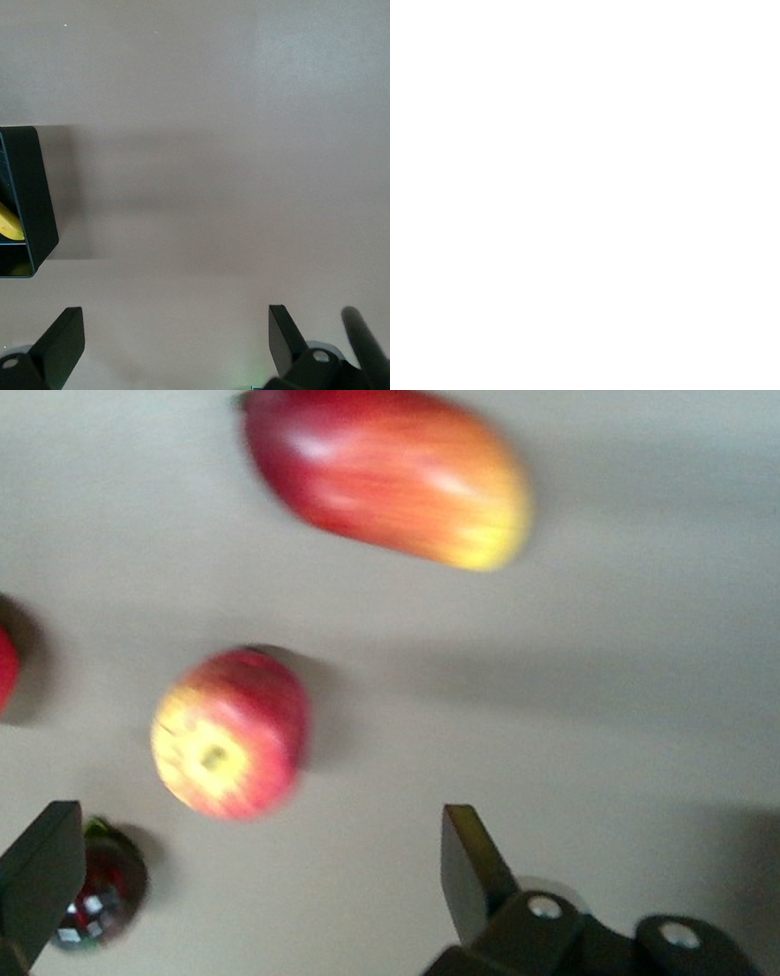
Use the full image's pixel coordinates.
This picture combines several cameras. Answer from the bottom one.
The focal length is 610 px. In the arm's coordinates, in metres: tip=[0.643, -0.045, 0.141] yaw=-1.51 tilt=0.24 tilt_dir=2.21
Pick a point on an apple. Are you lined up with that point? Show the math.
Apple: pixel (229, 732)
Where the gripper would land: (337, 668)
Gap right in the image: about -0.037 m
Gap up in the image: about -0.011 m
Image right, in the arm's axes = (cos(yaw), sin(yaw)) = (cos(-1.51), sin(-1.51)) = (0.061, -0.998)
Image up, in the arm's axes = (-sin(yaw), cos(yaw)) = (0.998, 0.061)
Move = gap right * image right + gap up * image up = -0.037 * (0.061, -0.998) + (-0.011) * (0.998, 0.061) = (-0.013, 0.036) m
New position = tip + move = (0.643, -0.045) + (-0.013, 0.036) = (0.630, -0.009) m
Length of the move = sqrt((-0.013)^2 + 0.036^2) = 0.038 m
Lined up (within 0.02 m)? 0.038 >= 0.02, so no
